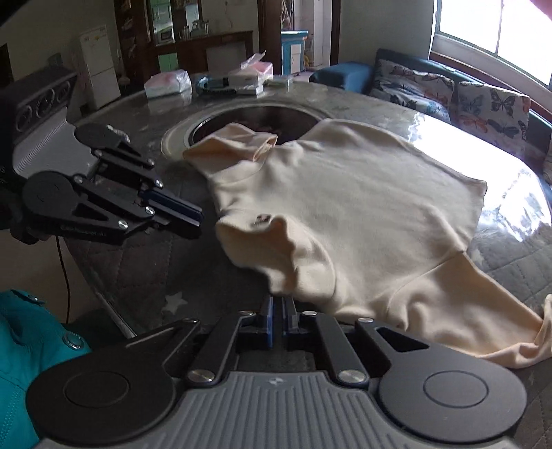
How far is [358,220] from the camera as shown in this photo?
0.837 feet

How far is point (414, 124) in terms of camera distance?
457 millimetres

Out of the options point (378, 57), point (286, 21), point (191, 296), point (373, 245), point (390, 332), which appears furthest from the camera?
point (286, 21)

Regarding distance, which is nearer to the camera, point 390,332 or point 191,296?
point 390,332

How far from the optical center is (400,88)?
1408 mm

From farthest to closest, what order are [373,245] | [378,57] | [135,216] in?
[378,57] > [373,245] > [135,216]

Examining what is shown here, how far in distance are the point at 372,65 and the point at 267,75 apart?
5.148 ft

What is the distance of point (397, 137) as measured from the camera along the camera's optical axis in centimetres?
36.7

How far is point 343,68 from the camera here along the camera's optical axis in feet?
4.42

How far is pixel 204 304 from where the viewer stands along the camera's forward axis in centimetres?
20.0

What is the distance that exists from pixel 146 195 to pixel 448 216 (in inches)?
12.57

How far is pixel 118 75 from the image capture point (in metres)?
3.17

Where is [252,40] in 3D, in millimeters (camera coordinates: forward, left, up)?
(2060, 255, 2063)

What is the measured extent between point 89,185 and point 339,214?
23.2 cm

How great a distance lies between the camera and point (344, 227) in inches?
9.78

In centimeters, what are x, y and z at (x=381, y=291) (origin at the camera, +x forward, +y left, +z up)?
(19.6, -8.6, -4.3)

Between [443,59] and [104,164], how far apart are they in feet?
8.18

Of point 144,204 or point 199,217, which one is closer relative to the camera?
point 144,204

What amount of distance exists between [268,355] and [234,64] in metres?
3.00

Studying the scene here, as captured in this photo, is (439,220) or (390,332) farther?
(439,220)

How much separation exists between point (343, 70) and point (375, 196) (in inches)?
57.63

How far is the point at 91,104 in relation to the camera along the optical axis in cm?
283.6

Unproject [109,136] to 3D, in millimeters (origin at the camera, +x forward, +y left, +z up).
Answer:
(187, 156, 95)
